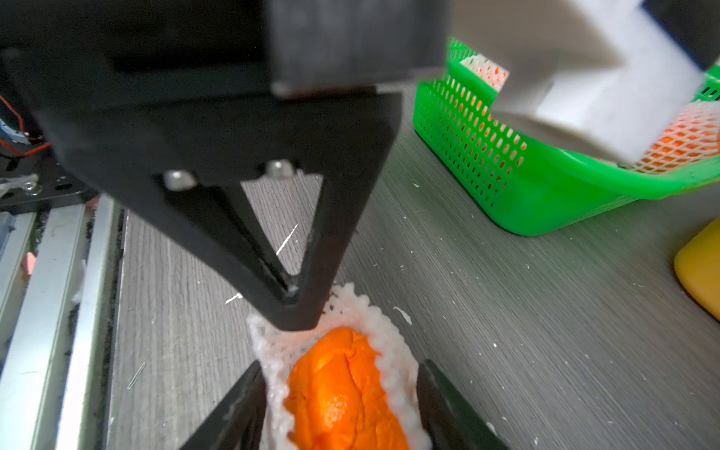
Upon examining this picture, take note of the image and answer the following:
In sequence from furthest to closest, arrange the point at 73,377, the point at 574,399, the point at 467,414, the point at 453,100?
1. the point at 453,100
2. the point at 574,399
3. the point at 73,377
4. the point at 467,414

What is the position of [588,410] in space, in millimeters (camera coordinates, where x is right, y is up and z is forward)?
(151, -107, 157)

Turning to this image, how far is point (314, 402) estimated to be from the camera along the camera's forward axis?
9.0 centimetres

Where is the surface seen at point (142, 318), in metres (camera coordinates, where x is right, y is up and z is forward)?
(-0.132, -0.055, 0.162)

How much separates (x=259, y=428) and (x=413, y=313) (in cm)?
12.7

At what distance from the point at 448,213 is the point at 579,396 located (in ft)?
0.492

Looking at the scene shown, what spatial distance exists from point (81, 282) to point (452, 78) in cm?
31.5

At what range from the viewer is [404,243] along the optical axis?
217mm

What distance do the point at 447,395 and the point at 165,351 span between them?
0.530 feet

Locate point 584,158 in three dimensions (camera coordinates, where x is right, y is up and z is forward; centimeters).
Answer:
(13.6, 3.7, 14.4)

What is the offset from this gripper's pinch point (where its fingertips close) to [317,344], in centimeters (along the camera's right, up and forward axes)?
(-1.3, 0.6, 0.8)

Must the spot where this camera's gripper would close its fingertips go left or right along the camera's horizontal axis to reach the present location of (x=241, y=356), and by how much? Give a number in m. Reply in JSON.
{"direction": "left", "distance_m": 0.065}

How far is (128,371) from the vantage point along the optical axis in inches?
5.70

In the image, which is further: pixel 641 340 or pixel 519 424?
pixel 641 340

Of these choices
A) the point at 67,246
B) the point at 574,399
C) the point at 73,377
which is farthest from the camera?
the point at 67,246

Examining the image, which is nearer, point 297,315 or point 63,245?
point 297,315

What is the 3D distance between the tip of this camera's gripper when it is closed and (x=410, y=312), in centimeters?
9.7

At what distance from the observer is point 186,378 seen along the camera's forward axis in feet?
0.477

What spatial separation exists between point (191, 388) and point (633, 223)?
16.53 inches

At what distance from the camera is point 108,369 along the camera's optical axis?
145 mm

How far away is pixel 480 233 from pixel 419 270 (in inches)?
3.02

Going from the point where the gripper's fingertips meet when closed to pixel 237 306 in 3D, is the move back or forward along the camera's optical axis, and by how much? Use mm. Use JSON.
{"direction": "forward", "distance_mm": 77}

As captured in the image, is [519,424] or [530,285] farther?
[530,285]

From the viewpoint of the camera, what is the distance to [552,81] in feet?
0.215

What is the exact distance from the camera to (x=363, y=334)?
0.351 ft

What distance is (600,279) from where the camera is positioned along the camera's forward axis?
0.218m

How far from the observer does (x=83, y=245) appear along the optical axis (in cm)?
18.9
